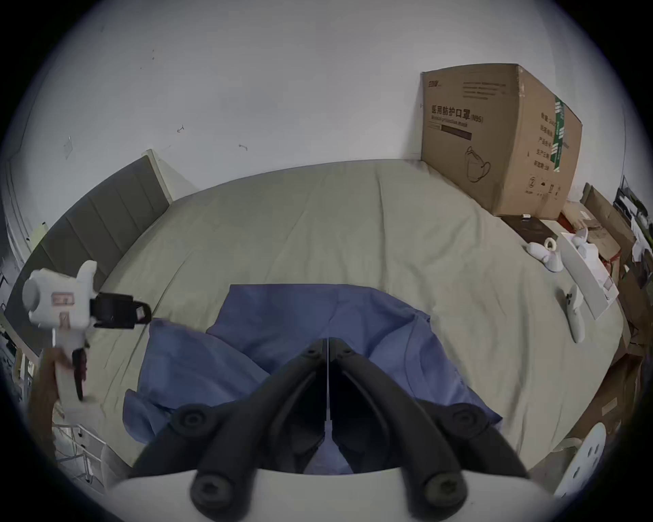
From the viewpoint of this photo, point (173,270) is 0.406 m away.
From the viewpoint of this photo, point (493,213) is 0.449 m away.
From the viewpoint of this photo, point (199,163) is 0.823 m away.
